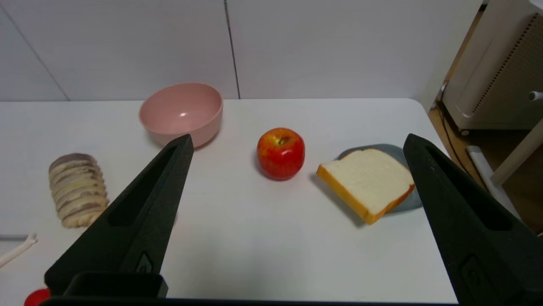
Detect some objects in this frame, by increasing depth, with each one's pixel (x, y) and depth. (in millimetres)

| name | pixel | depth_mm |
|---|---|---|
| bread slice | [372, 182] | 396 |
| gray plate | [413, 201] | 401 |
| sliced beige food | [77, 186] | 411 |
| red apple | [281, 151] | 415 |
| pink bowl | [174, 111] | 565 |
| white appliance | [489, 87] | 1207 |

